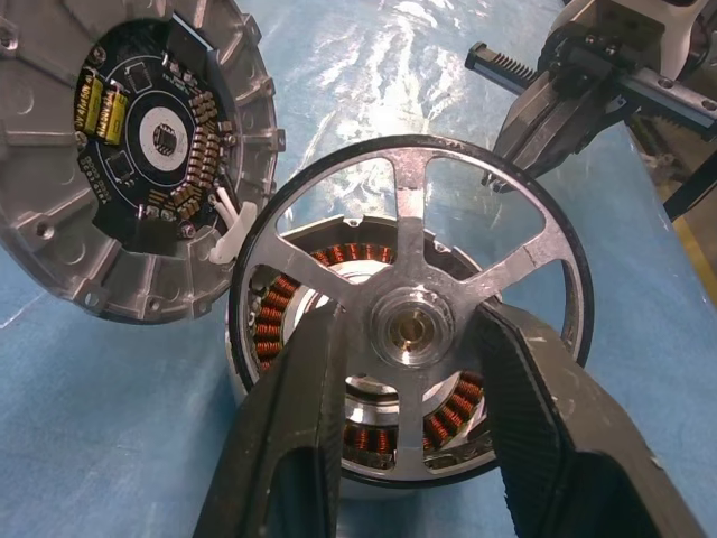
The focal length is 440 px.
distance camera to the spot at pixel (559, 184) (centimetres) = 28.7
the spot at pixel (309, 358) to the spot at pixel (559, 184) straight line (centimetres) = 26.6
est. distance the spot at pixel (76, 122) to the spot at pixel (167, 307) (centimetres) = 4.6
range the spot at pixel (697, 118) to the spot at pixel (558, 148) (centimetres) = 5.1
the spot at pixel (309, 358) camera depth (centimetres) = 7.2
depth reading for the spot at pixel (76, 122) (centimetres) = 8.8
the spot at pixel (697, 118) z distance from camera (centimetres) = 17.4
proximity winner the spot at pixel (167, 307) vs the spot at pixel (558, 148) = spot at pixel (167, 307)
